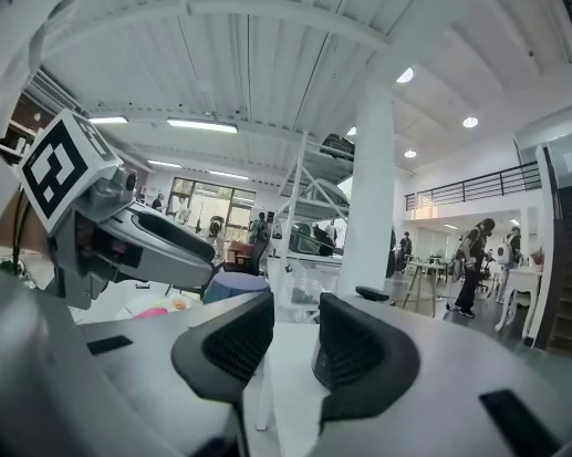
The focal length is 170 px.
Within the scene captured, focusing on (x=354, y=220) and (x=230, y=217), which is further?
(x=230, y=217)

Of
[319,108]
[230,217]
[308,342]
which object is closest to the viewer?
[308,342]

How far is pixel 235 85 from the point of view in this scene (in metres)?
1.718

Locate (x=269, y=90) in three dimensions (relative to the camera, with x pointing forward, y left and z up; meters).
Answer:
(1.754, 0.236, 1.782)

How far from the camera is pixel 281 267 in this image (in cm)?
122.4

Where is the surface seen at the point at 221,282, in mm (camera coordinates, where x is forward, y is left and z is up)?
(1359, 541, -463)

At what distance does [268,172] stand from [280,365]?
4.559m

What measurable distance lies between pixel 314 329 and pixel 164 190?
667.5cm

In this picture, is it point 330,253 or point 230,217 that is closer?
point 330,253

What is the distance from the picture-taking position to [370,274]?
3.514ft

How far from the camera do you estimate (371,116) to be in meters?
1.087

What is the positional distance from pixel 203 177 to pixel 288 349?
5.978 meters

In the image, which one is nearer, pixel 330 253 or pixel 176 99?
pixel 330 253

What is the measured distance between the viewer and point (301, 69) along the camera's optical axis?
1361mm

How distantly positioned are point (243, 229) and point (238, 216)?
48.2 cm

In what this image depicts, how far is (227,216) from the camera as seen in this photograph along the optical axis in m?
5.515

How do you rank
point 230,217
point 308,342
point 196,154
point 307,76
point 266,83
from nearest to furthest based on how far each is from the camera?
point 308,342 → point 307,76 → point 266,83 → point 196,154 → point 230,217

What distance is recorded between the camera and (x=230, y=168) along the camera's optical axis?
4.490m

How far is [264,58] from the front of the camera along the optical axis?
1.266m

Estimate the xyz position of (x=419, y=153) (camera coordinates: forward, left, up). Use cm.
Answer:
(571.1, -594.7, 323.4)

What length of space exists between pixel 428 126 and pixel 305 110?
5.768 meters

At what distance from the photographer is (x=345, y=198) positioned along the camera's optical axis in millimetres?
1458

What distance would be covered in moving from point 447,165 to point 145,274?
8.345 m
